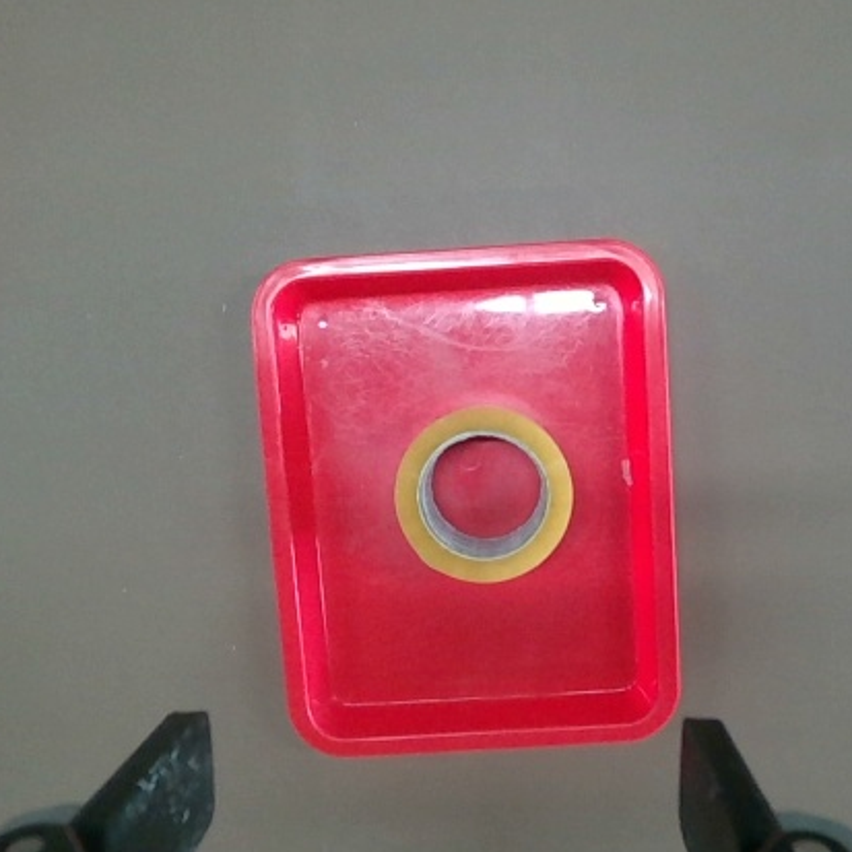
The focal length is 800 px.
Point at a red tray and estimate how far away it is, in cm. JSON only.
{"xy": [481, 593], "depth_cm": 56.0}
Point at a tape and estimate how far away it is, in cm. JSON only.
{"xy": [452, 551], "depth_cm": 51.0}
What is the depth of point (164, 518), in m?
0.56
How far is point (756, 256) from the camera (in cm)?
53.6
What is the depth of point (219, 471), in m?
0.56
